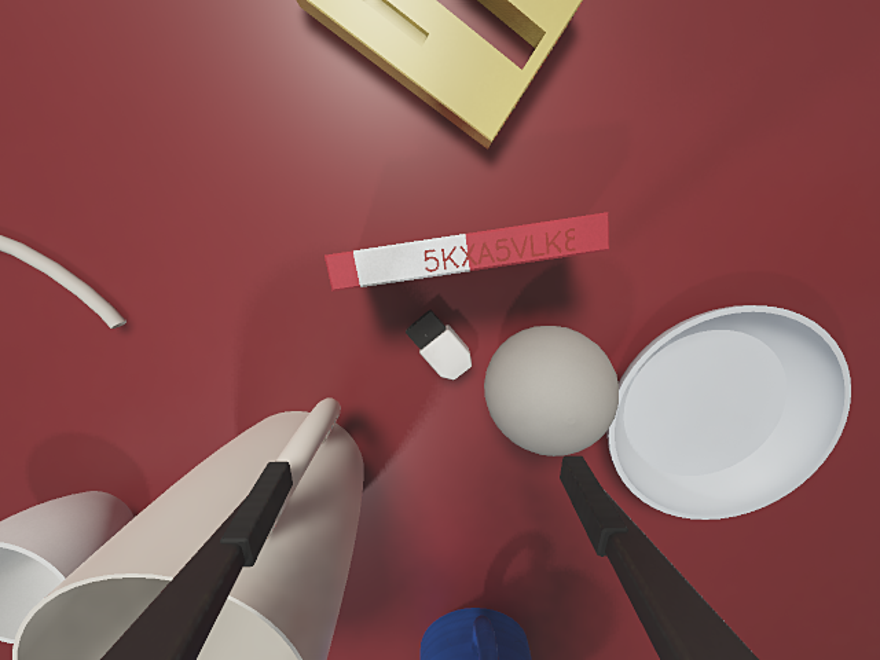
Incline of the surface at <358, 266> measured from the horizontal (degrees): 0
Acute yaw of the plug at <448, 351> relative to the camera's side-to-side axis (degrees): 50
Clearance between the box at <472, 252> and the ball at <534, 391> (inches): 1.2
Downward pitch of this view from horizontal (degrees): 75
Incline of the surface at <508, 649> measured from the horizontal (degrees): 90
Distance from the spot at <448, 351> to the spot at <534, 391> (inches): 2.0
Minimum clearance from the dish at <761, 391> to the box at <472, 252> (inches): 2.3
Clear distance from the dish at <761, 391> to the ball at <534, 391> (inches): 0.4
